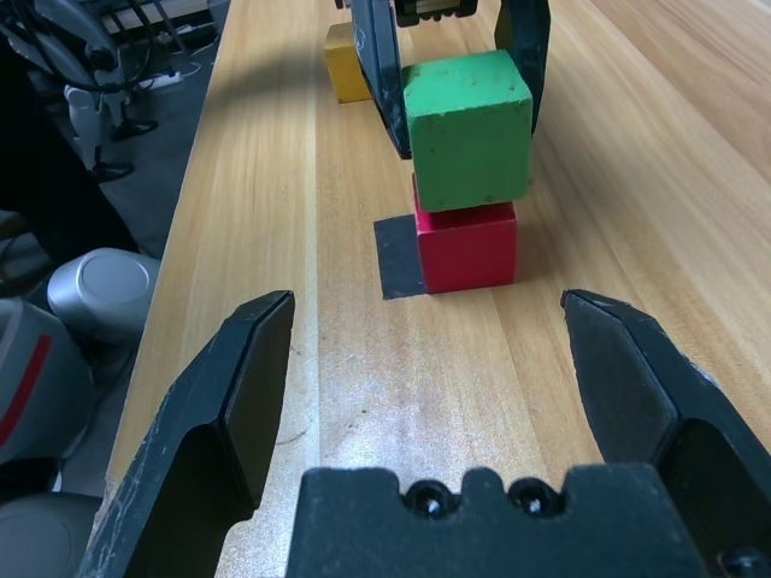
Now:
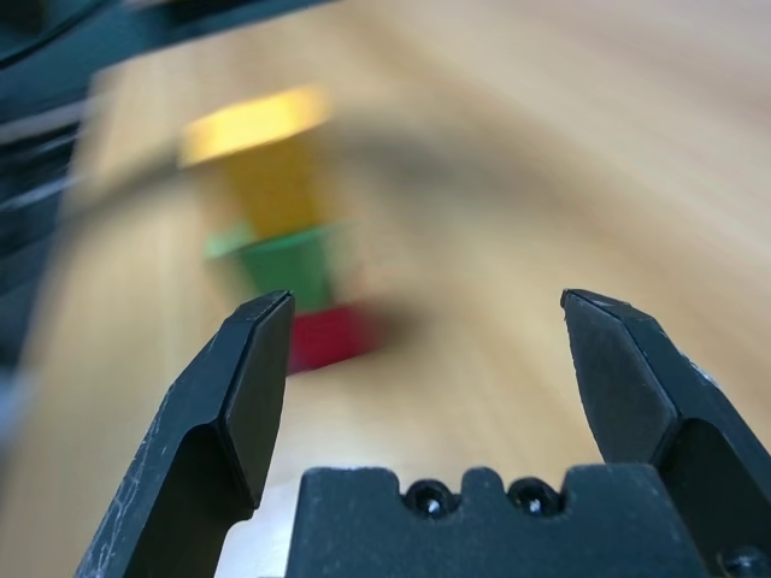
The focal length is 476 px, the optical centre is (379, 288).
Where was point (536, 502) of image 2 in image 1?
on the gripper
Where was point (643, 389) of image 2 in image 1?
on the gripper
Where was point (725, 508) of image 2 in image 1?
on the gripper
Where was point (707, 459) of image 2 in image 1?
on the gripper
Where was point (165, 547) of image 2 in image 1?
on the gripper
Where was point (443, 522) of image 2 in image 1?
on the gripper
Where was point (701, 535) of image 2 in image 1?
on the gripper
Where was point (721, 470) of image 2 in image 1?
on the gripper
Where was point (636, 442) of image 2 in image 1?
on the gripper
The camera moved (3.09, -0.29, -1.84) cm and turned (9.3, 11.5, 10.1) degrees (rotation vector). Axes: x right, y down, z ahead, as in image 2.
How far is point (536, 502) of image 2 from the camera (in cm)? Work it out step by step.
Same point in image 1: it moves with the camera, so can't triangulate
Estimated depth ≈ 6.2 cm
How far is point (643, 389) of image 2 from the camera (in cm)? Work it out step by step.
Same point in image 1: it moves with the camera, so can't triangulate
Estimated depth ≈ 8.3 cm
